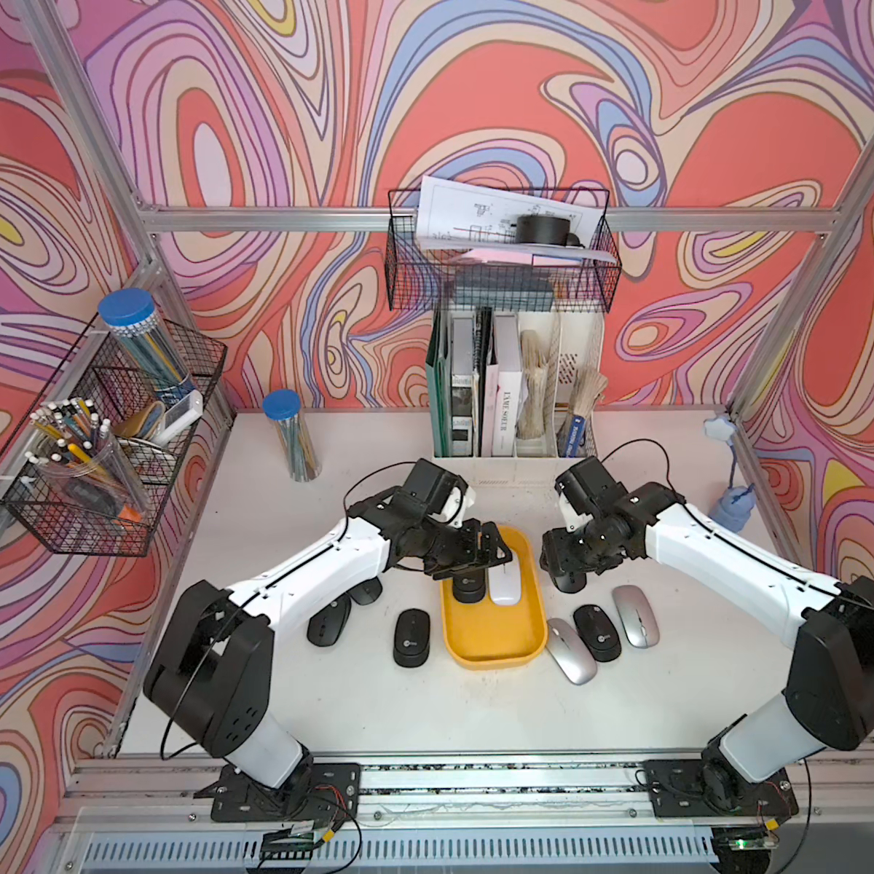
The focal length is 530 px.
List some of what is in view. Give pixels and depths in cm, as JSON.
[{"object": "green folder", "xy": [439, 368], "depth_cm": 88.3}, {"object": "white papers in basket", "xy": [449, 212], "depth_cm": 86.9}, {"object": "clear pen holder cup", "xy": [75, 444], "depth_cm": 58.1}, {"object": "blue lid tube in basket", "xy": [131, 316], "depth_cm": 70.6}, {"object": "black tape roll", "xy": [531, 230], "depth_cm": 84.0}]
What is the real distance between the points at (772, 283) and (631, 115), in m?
0.437
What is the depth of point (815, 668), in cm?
44.4
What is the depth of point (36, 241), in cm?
70.9
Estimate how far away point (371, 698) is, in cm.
84.1
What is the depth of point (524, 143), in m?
0.857
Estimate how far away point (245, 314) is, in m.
1.074
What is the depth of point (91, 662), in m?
0.818
